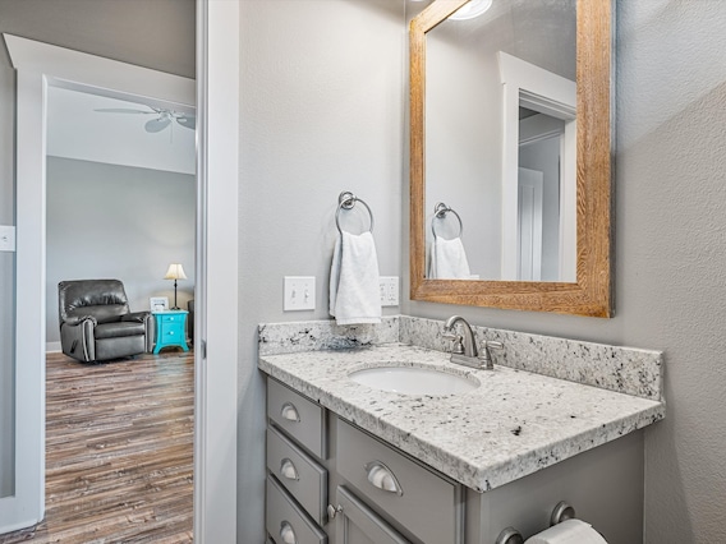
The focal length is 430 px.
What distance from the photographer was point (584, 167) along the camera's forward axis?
1038mm

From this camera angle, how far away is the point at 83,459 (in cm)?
258

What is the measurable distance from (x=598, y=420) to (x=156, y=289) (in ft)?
23.6

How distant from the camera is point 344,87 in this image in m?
1.55

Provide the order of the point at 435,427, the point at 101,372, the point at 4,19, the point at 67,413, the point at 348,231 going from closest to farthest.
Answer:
the point at 435,427, the point at 348,231, the point at 4,19, the point at 67,413, the point at 101,372

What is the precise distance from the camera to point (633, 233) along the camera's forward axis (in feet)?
3.14

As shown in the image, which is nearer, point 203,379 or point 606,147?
point 606,147

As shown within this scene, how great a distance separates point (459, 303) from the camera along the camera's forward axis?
56.2 inches

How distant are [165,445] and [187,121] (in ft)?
9.45

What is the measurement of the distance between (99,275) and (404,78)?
6.35 meters

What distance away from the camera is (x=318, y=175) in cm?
151

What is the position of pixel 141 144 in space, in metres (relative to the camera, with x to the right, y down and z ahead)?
(-2.98, -1.72, 5.87)

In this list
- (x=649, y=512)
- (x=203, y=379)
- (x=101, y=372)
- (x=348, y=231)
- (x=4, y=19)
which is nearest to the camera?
(x=649, y=512)

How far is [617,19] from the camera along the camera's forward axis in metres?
0.99

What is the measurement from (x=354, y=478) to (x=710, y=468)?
0.72 meters

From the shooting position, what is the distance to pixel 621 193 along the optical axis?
980mm

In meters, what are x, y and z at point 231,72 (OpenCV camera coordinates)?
(-0.41, -0.63, 1.36)

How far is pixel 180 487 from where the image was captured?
224 centimetres

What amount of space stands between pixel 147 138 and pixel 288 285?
16.9ft

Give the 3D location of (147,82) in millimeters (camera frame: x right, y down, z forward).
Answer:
(-1040, -919, 2105)

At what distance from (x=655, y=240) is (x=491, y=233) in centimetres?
50

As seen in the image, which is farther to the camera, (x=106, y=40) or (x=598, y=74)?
(x=106, y=40)

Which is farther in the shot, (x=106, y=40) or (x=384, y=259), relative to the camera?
(x=106, y=40)
